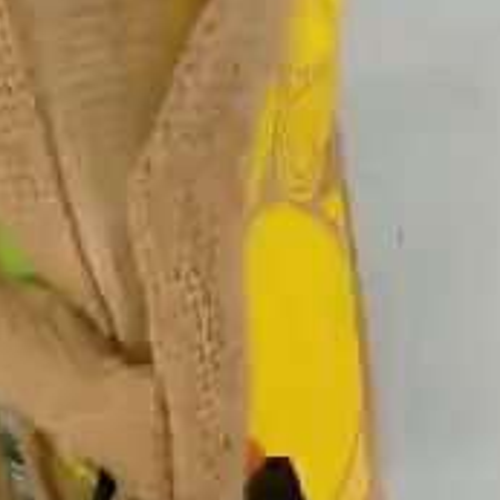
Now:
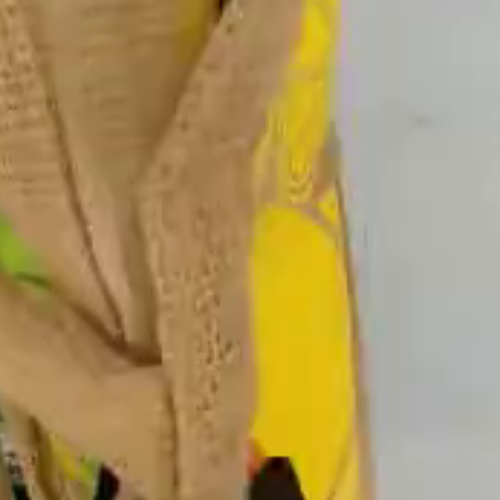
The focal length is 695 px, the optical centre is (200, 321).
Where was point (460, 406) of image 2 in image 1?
[497, 425]
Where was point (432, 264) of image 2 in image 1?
[471, 265]
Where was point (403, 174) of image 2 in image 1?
[442, 160]
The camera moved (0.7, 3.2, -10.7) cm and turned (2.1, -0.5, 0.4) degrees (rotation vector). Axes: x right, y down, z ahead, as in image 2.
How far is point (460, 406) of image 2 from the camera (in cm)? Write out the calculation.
In image 1: (497, 425)
Lens distortion: small
With the camera's turn undone = (497, 425) rotated by (-2.1, 0.5, -0.4) degrees = (507, 450)
Disparity in x = 507 - 460 = 47 px
Pixels from centre = 507 - 200 = 307 px
Depth = (focal length * move right - pixels from centre * move ahead) / disparity = (695 * 0.7 - 307 * (-10.7)) / 47 = (486.5 - (-3284.9)) / 47 = 3771.4 / 47 = 80.2 cm
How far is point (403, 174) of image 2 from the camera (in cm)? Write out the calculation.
In image 1: (442, 160)
Lens distortion: small
With the camera's turn undone = (442, 160) rotated by (-2.1, 0.5, -0.4) degrees = (446, 184)
Disparity in x = 446 - 403 = 43 px
Pixels from centre = 446 - 200 = 246 px
Depth = (focal length * move right - pixels from centre * move ahead) / disparity = (695 * 0.7 - 246 * (-10.7)) / 43 = (486.5 - (-2632.2)) / 43 = 3118.7 / 43 = 72.5 cm
